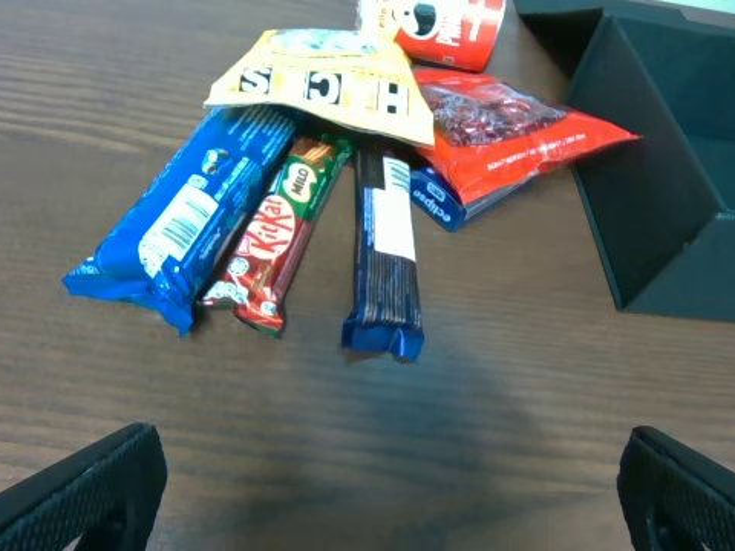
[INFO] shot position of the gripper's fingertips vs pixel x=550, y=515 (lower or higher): higher
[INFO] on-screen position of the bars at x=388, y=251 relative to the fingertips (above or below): above
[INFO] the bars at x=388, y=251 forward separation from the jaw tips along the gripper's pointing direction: 0.15 m
